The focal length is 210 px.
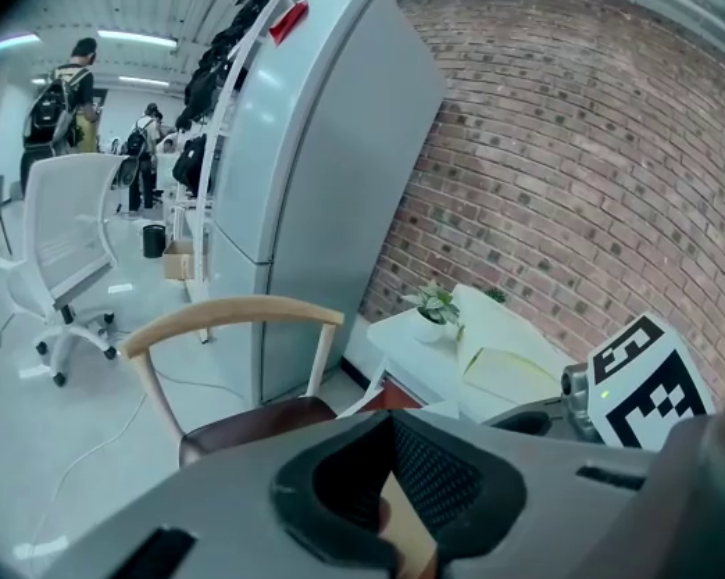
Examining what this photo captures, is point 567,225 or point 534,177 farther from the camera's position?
point 534,177

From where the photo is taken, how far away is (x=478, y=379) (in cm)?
24.3

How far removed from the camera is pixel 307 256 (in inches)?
25.64

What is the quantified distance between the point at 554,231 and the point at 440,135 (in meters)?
0.60

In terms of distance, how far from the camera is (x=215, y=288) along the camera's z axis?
79.0 cm

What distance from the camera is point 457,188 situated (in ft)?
2.46

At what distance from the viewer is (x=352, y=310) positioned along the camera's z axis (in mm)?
1028

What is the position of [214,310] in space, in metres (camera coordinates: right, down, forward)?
(-0.249, 0.031, 0.318)

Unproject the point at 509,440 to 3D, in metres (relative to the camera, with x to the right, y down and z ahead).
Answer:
(0.057, 0.059, 0.058)

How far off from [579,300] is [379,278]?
0.85m

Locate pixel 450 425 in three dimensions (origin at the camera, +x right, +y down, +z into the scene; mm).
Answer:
(39, 63, 79)

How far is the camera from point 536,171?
0.55 m

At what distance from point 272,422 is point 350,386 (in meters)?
0.74

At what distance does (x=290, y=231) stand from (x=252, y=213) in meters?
0.11

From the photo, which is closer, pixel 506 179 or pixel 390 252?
pixel 506 179

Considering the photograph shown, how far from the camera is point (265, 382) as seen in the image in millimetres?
772

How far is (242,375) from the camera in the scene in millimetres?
736

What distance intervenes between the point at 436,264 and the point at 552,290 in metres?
0.46

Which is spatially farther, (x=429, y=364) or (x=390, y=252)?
(x=390, y=252)

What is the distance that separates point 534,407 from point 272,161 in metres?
0.61

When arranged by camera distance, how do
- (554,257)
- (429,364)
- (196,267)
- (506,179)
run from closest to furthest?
(429,364) < (554,257) < (506,179) < (196,267)

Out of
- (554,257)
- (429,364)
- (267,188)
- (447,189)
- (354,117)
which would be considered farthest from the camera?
(447,189)

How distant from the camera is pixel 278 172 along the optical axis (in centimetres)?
44.2
